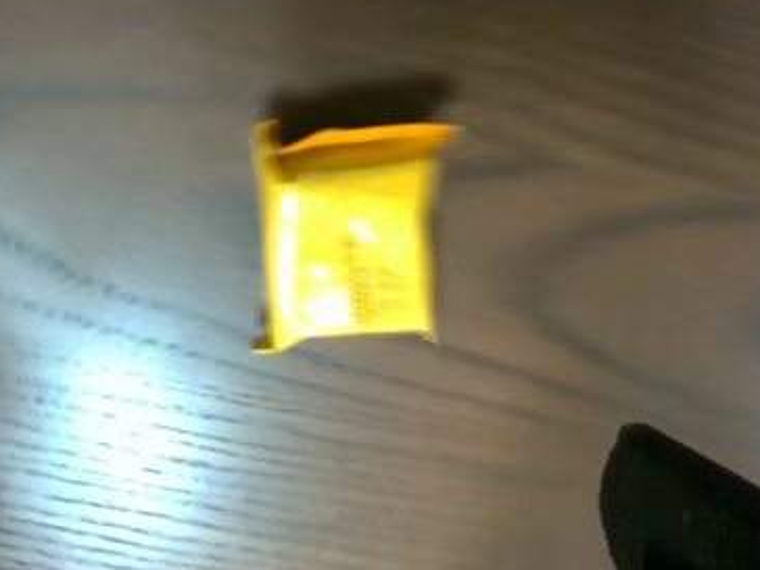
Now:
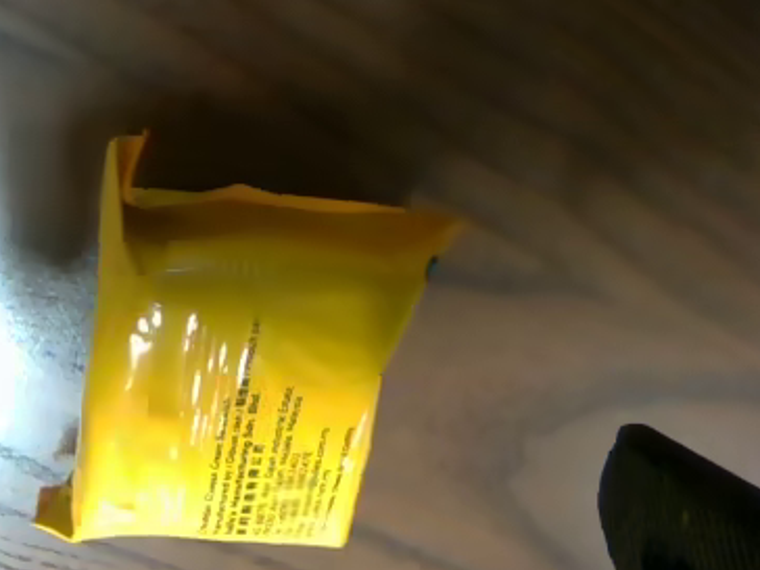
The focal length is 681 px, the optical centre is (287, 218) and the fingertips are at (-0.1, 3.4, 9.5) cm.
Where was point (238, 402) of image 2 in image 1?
[348, 244]
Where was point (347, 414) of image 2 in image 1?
[406, 243]
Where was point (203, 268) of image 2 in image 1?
[314, 178]
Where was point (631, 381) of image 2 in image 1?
[605, 217]
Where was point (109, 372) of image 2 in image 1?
[277, 242]
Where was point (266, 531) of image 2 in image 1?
[380, 320]
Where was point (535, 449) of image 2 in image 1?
[551, 276]
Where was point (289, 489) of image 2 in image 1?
[386, 292]
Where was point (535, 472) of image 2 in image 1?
[556, 292]
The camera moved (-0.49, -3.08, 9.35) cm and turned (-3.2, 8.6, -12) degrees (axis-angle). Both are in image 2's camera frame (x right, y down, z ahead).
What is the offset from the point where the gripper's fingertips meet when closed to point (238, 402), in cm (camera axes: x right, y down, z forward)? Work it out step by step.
Same point in image 1: (348, 244)
Lens distortion: small
Corrected for the turn = (348, 244) rotated by (3.2, -8.6, 12) degrees = (244, 208)
Shift in y = 208 - 402 = -194 px
Pixels from centre = 208 - 218 = -10 px
Depth = (focal length * move down - pixels from centre * move ahead) / shift = (681 * (-3.08) - (-10) * 9.35) / (-194) = (-2097.48 - (-93.5)) / (-194) = -2003.98 / (-194) = 10.3 cm
Right of the camera = (x - centre x) * depth / focal length = (238 - 287) * 10.3 / 681 = -0.7 cm
Down from the camera = (y - centre y) * depth / focal length = (402 - 218) * 10.3 / 681 = 2.8 cm
Offset = (right, down, depth) - fingertips = (-0.7, 2.8, 10.3) - (-0.1, 3.4, 9.5) = (-0.6, -0.6, 0.8) cm
Between the fingers? maybe
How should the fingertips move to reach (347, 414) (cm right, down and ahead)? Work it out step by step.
Same point in image 1: (406, 243)
Lens distortion: small
Corrected for the turn = (406, 243) rotated by (3.2, -8.6, 12) degrees = (300, 218)
Shift in y = 218 - 414 = -196 px
Pixels from centre = 218 - 218 = 0 px
Depth = (focal length * move down - pixels from centre * move ahead) / shift = (681 * (-3.08) - 0 * 9.35) / (-196) = (-2097.48 - 0) / (-196) = -2097.48 / (-196) = 10.7 cm
Right of the camera = (x - centre x) * depth / focal length = (347 - 287) * 10.7 / 681 = 0.9 cm
Down from the camera = (y - centre y) * depth / focal length = (414 - 218) * 10.7 / 681 = 3.1 cm
Offset = (right, down, depth) - fingertips = (0.9, 3.1, 10.7) - (-0.1, 3.4, 9.5) = (1.0, -0.3, 1.2) cm
Between the fingers? maybe
